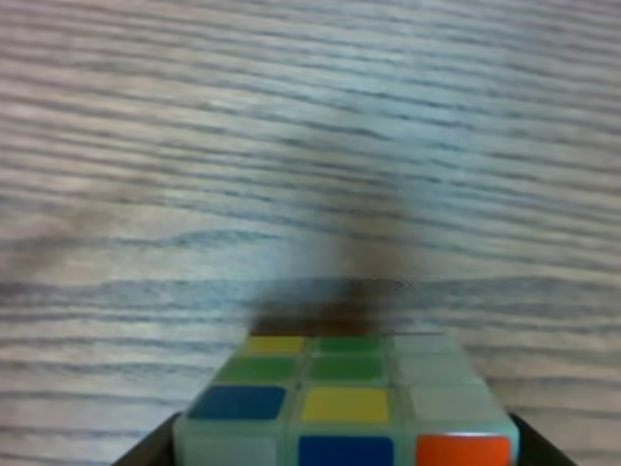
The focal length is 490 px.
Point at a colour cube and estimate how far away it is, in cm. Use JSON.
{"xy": [349, 432], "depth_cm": 7.6}
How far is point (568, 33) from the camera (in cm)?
12.6
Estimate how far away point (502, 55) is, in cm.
12.6
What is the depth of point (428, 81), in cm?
12.7
